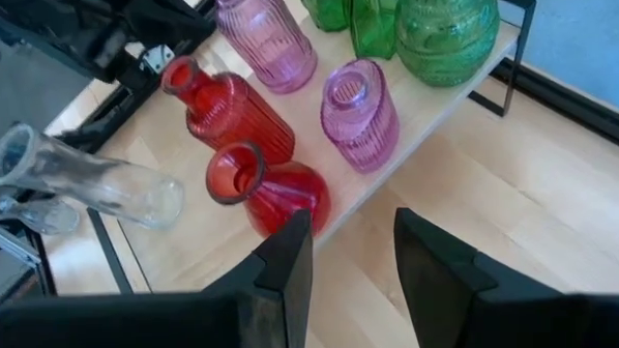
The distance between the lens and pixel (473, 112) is 41 centimetres.
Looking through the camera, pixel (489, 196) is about 38 centimetres away.
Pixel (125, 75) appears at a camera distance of 63 centimetres.
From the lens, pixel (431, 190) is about 40 centimetres away.
